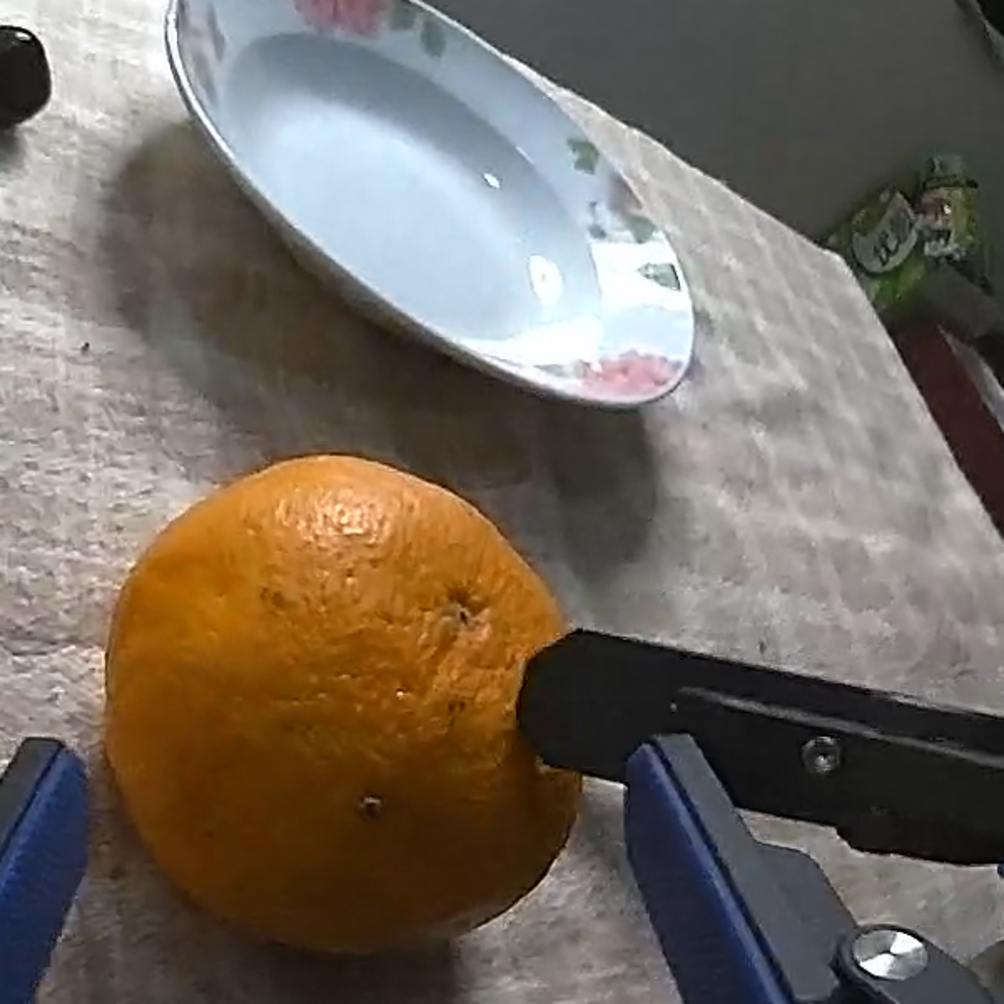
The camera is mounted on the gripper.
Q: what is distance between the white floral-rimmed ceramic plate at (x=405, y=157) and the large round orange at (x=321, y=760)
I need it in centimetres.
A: around 24.1cm
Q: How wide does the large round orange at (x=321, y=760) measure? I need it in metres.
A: around 0.054m
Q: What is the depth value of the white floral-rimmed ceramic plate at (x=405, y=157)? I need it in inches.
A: around 12.5in
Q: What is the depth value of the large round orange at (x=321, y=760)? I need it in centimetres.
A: around 12.1cm
